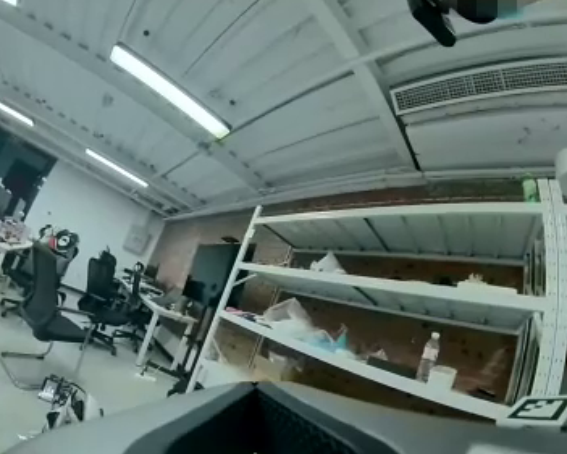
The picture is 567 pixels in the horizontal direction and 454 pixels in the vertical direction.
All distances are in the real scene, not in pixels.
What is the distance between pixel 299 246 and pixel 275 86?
56.09 inches

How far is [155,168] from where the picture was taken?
3.871 metres

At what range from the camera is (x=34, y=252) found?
3.803 ft

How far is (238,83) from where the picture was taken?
1985 millimetres

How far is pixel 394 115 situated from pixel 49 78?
389.0 cm

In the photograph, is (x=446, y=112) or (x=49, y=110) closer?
(x=446, y=112)

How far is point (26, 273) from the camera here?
182.8cm

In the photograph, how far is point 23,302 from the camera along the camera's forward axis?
3.536 ft

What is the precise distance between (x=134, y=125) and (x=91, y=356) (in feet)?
9.531

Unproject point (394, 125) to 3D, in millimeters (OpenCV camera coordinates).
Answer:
(802, -733, 1681)

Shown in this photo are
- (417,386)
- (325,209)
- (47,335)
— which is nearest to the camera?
(417,386)

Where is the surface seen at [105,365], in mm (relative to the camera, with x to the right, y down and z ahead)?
(-1656, 1295, 1702)

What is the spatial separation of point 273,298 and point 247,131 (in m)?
1.745

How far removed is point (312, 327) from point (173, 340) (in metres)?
2.283

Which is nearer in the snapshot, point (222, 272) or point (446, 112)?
point (446, 112)

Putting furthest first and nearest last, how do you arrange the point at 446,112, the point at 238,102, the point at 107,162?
the point at 107,162 → the point at 238,102 → the point at 446,112

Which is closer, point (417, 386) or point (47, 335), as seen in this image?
point (417, 386)

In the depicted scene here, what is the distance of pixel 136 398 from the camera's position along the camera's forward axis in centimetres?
144.2

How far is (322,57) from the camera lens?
1.620 metres

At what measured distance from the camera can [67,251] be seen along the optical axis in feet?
6.969

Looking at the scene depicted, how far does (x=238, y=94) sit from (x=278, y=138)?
24.08 inches

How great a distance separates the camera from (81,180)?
12.913ft

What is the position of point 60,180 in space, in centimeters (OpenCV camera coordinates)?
(-432.3, -107.9, 366.3)
